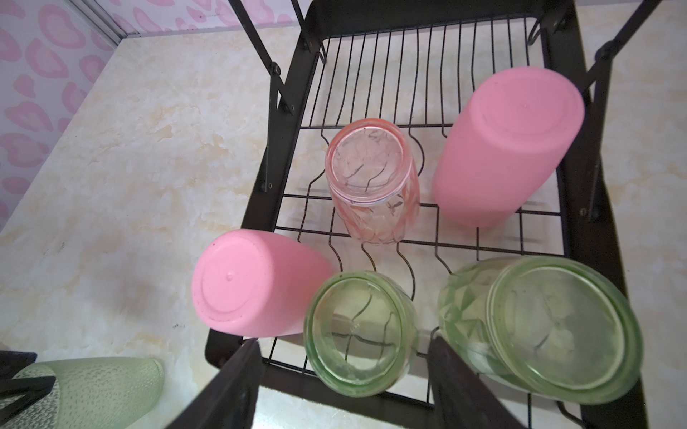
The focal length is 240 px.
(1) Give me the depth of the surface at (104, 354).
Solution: 0.299 meters
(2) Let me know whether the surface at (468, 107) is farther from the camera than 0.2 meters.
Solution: Nope
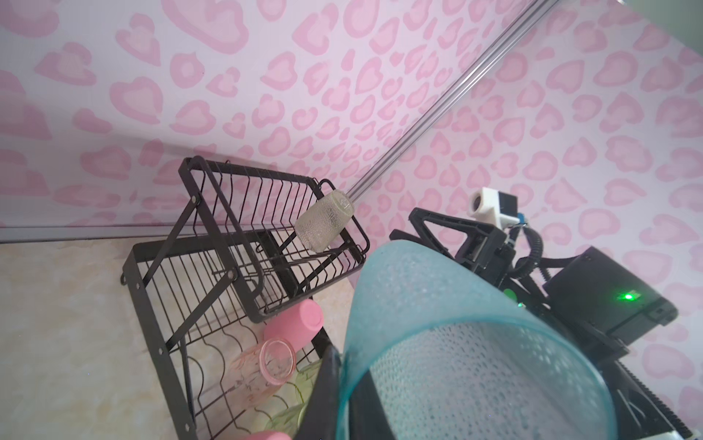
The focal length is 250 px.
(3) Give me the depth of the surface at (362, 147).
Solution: 0.708 meters
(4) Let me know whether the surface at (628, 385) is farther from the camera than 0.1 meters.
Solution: Yep
